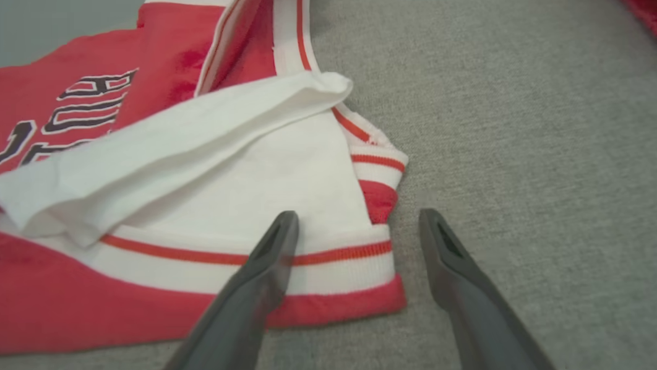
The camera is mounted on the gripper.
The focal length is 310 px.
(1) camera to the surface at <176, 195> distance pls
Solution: Looking through the camera, the surface at <176, 195> is about 0.113 metres away.
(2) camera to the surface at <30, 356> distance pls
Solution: Looking through the camera, the surface at <30, 356> is about 0.114 metres away.
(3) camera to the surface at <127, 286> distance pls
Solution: Looking through the camera, the surface at <127, 286> is about 0.103 metres away.
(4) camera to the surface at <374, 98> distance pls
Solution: Looking through the camera, the surface at <374, 98> is about 0.145 metres away.
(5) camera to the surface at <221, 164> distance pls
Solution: Looking through the camera, the surface at <221, 164> is about 0.116 metres away.
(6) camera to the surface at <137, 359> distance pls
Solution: Looking through the camera, the surface at <137, 359> is about 0.104 metres away.
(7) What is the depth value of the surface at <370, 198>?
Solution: The camera's distance to the surface at <370, 198> comes out to 0.104 metres.
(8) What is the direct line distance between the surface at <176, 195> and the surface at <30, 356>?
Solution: The distance from the surface at <176, 195> to the surface at <30, 356> is 0.085 metres.
